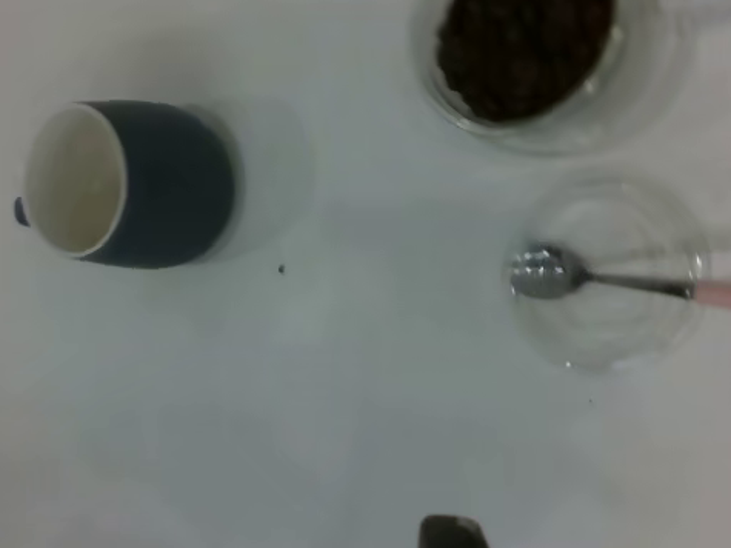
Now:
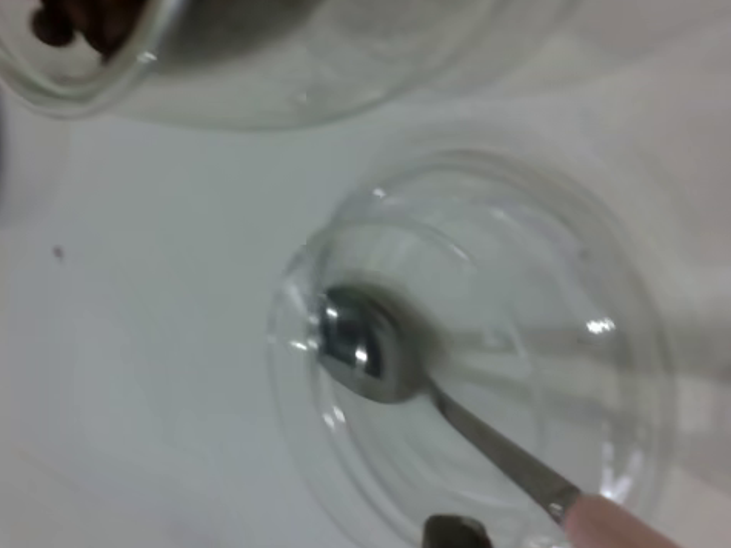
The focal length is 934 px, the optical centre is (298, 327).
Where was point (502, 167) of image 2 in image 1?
[630, 174]
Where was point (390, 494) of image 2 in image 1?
[556, 354]
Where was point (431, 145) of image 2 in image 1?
[590, 169]
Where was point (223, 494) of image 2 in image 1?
[423, 393]
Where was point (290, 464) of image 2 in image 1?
[481, 357]
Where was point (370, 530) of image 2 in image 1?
[540, 380]
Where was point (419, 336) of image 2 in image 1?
[579, 263]
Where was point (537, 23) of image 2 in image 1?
[648, 113]
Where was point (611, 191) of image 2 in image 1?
[687, 179]
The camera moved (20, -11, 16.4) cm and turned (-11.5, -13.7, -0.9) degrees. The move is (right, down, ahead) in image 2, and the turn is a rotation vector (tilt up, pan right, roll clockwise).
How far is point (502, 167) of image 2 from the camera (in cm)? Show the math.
In image 1: (630, 174)
Lens distortion: small
Without the rotation = (630, 174) rotated by (11.5, 13.7, 0.9) degrees = (947, -55)
Parallax in x = 947 − 502 = 445 px
Pixels from centre = 947 − 298 = 649 px
Depth = (focal length × move right − pixels from centre × move ahead) / parallax = (934 × 20 − 649 × 16.4) / 445 = (18680 − 10643.6) / 445 = 8036.4 / 445 = 18.1 cm
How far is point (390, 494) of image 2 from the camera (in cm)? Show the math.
In image 1: (556, 354)
Lens distortion: small
Without the rotation = (556, 354) rotated by (11.5, 13.7, 0.9) degrees = (827, 163)
Parallax in x = 827 − 390 = 437 px
Pixels from centre = 827 − 298 = 529 px
Depth = (focal length × move right − pixels from centre × move ahead) / parallax = (934 × 20 − 529 × 16.4) / 437 = (18680 − 8675.6) / 437 = 10004.4 / 437 = 22.9 cm
